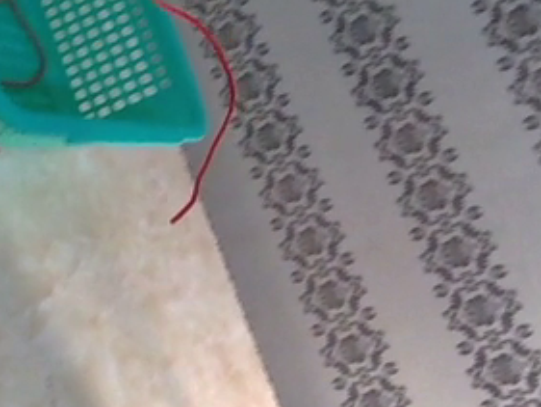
- Which one is closer up, the surface at <68, 340> or the surface at <305, 205>?
- The surface at <68, 340>.
- Which one is closer to the lens, the surface at <72, 371> or the surface at <432, 33>, in this image?
- The surface at <72, 371>.
- From the camera, how far is the surface at <332, 346>?
- 81.3 cm.
- What's the distance from my viewpoint to the surface at <387, 89>?
- 77.9 cm.
- Where along the depth axis is the surface at <391, 135>, counting from the camera?
- 78.0 cm.
